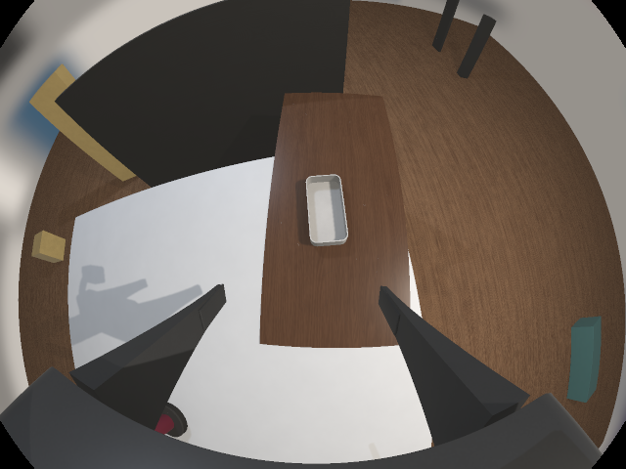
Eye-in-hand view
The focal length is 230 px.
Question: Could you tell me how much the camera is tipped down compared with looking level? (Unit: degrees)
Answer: 73

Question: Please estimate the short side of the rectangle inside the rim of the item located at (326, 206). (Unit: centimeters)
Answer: 7

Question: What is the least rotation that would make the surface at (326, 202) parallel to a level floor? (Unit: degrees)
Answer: 0

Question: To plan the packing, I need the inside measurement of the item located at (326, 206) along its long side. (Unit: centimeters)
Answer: 14

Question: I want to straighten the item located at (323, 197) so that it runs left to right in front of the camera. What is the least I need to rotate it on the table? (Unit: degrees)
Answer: 86

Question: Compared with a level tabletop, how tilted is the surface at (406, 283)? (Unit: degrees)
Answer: 2

